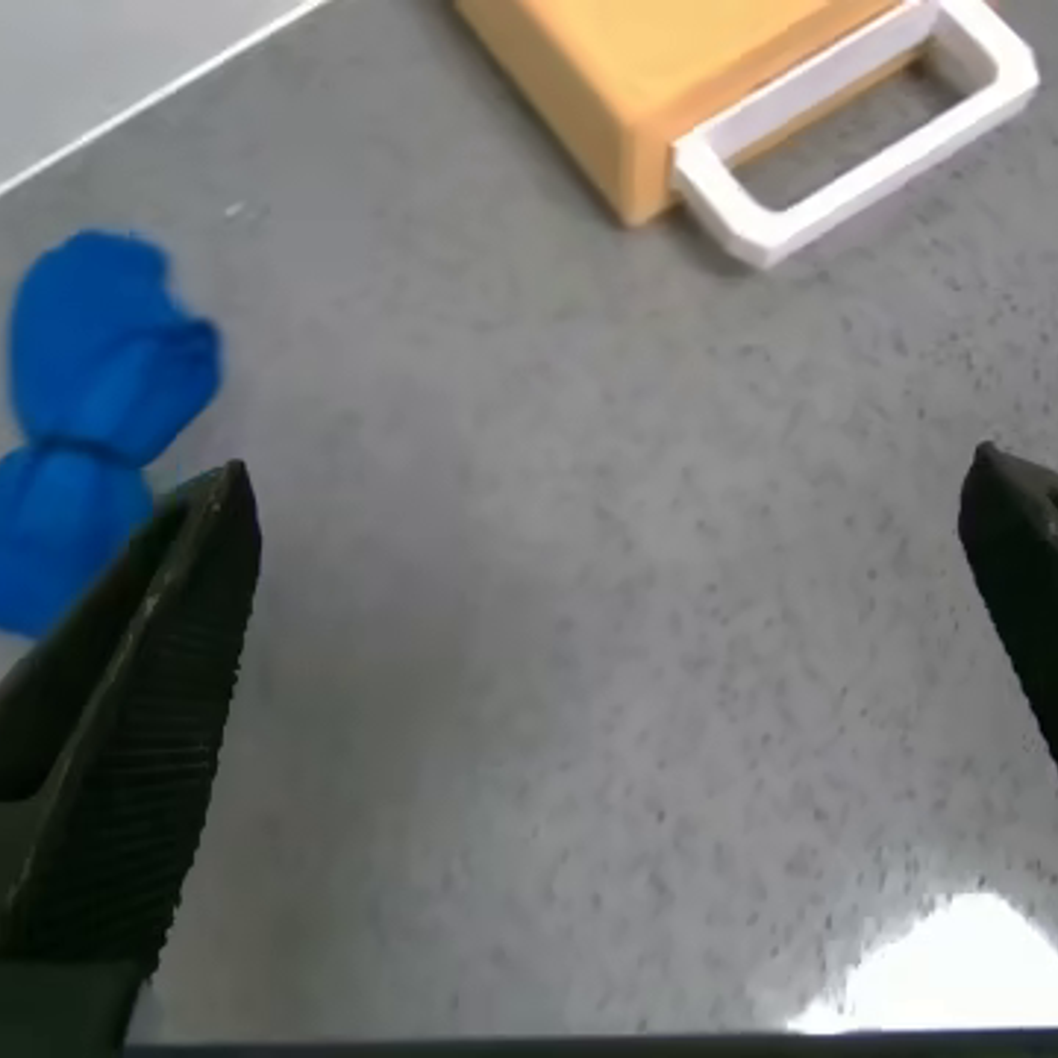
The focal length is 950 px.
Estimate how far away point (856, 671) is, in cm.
36.4
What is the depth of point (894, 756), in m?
0.354
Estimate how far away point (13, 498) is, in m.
0.364
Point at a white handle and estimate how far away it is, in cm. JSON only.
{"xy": [980, 57], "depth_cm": 38.9}
